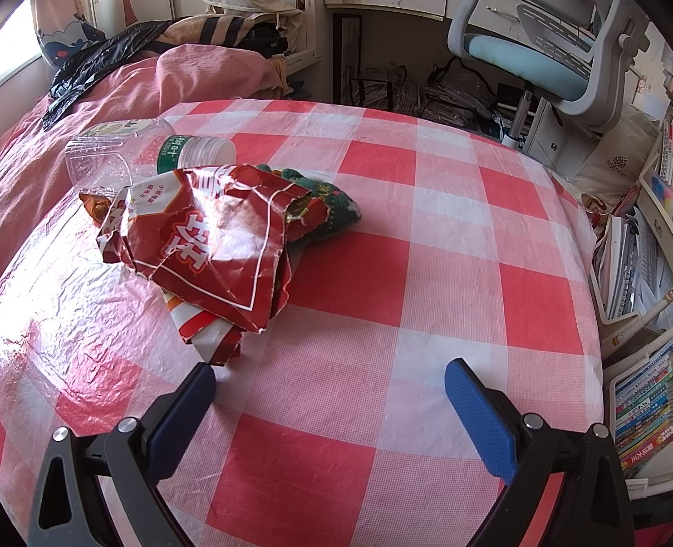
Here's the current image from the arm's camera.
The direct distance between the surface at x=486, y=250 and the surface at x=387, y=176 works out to 8.6 centimetres.
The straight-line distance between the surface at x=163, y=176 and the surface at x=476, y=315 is 19.0 centimetres.
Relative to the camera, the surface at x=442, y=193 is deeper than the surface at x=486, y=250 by 3.0 centimetres.
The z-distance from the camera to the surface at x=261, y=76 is 44.9 centimetres.
